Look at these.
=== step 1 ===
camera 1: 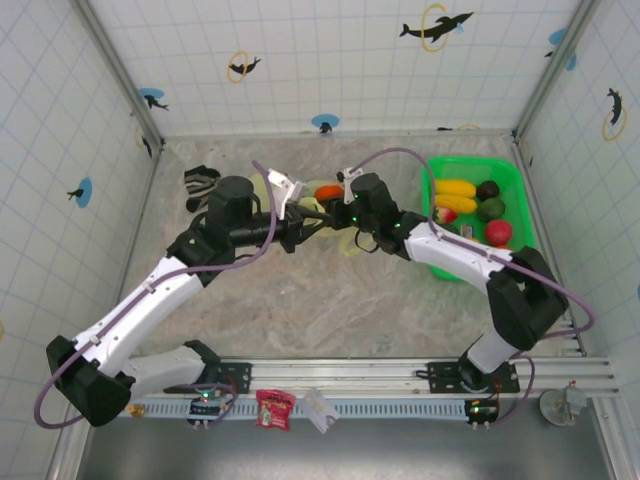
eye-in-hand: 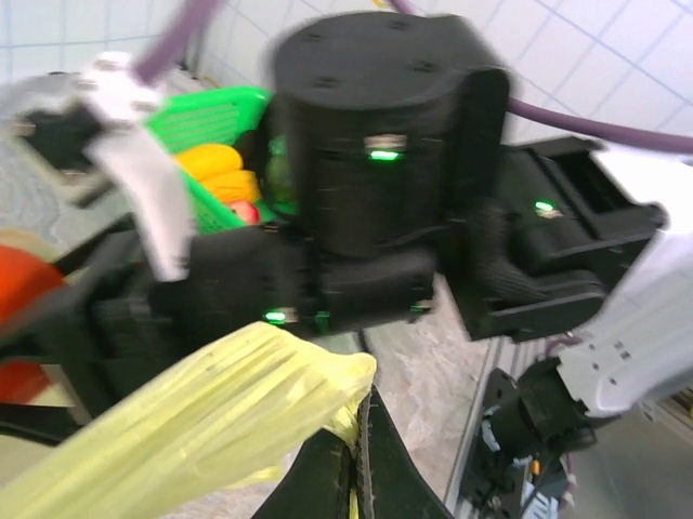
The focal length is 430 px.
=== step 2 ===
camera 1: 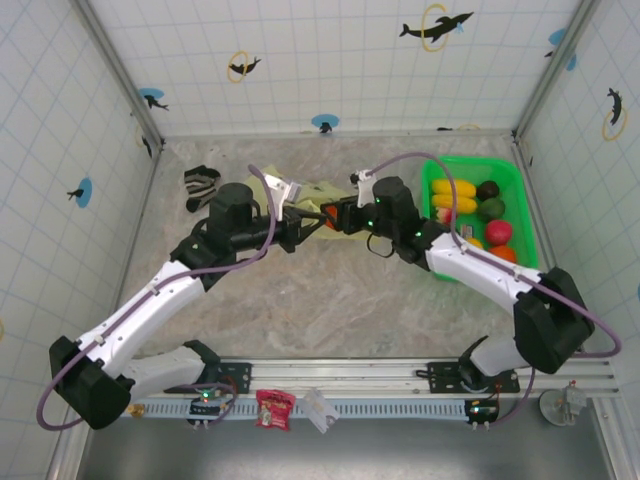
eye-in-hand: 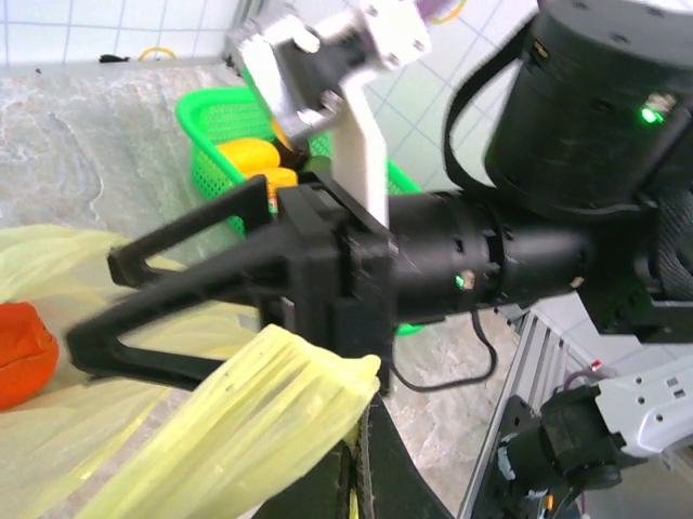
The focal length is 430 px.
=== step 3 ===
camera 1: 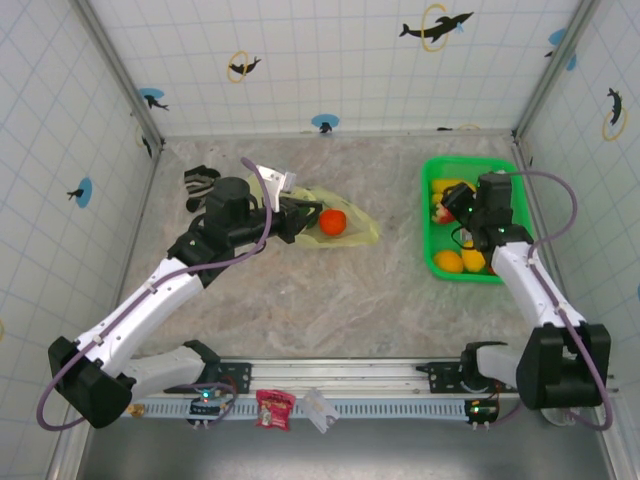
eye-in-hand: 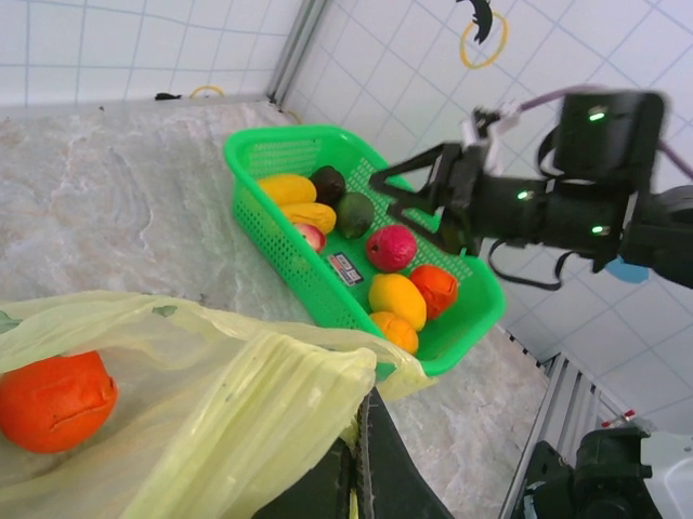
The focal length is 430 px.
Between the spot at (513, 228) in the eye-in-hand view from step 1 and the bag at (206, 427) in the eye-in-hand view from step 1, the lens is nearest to the bag at (206, 427) in the eye-in-hand view from step 1.
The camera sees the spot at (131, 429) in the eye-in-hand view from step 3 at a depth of 12 inches.
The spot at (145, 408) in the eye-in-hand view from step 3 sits 13 inches from the camera.
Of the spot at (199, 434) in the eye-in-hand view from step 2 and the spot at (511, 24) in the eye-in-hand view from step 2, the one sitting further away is the spot at (511, 24) in the eye-in-hand view from step 2.
